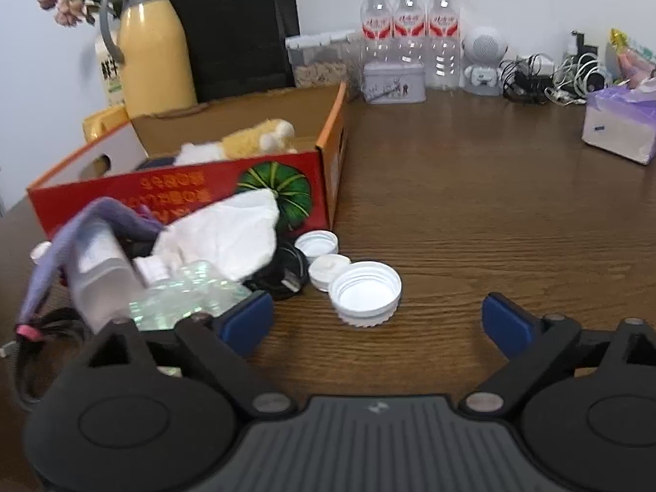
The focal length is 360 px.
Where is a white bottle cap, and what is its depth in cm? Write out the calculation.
Pixel: (366, 293)
Edges: (329, 294), (400, 294)
Apparent size = 400 − 329 = 71 px
Real size ≈ 3.9 cm
Depth = focal length × real size / apparent size = 360 × 3.9 / 71 = 19.8 cm
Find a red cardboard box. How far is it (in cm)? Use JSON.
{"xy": [304, 178], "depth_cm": 24.1}
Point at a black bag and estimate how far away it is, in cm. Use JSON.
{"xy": [234, 0], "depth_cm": 54.5}
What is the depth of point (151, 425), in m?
0.04
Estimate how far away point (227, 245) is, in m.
0.21
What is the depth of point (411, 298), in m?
0.21
